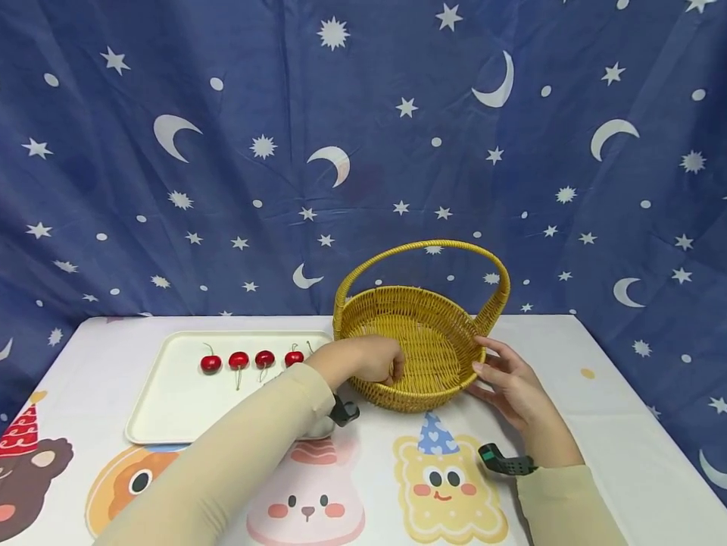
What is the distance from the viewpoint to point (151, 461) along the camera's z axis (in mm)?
478

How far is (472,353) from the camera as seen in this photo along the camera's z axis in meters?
0.65

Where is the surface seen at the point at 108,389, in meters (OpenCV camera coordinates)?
(-0.394, 0.200, 0.542)

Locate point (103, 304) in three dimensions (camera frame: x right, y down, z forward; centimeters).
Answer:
(-47.4, 6.3, 64.1)

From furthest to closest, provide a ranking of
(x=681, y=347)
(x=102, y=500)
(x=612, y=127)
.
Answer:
(x=681, y=347)
(x=612, y=127)
(x=102, y=500)

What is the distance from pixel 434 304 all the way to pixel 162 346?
0.50 m

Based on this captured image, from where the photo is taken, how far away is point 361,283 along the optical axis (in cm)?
68.6

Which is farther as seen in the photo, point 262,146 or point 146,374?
point 146,374

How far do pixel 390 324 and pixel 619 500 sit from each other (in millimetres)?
427

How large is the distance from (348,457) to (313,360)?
0.594ft

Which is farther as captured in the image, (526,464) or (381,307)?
(381,307)

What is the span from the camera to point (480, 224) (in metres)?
0.62

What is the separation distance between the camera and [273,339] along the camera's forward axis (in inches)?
25.23

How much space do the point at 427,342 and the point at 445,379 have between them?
0.09 m

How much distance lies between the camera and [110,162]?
0.47m

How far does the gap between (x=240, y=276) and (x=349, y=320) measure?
0.22 meters

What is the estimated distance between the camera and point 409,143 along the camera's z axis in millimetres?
512

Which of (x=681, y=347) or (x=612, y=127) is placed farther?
(x=681, y=347)

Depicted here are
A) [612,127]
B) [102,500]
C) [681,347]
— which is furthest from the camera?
[681,347]

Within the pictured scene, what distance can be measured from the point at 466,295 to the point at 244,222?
45.1 cm

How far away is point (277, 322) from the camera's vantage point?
68.3cm

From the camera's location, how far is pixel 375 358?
19.64 inches

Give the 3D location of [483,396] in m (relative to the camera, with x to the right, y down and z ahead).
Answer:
(0.200, 0.229, 0.610)
